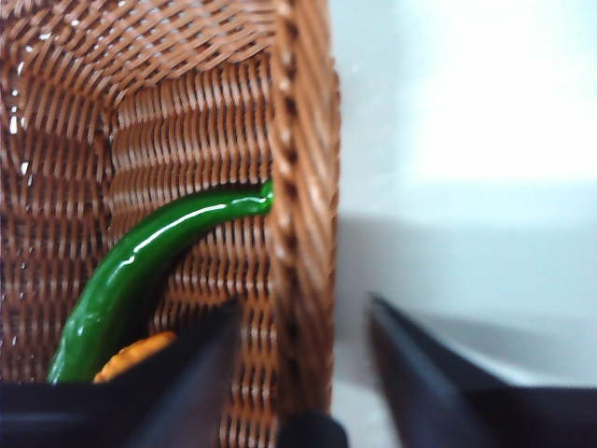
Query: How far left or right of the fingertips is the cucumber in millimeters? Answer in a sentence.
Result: My estimate is 71 mm left.
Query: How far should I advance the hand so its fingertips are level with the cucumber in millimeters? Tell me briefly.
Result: 46 mm more.
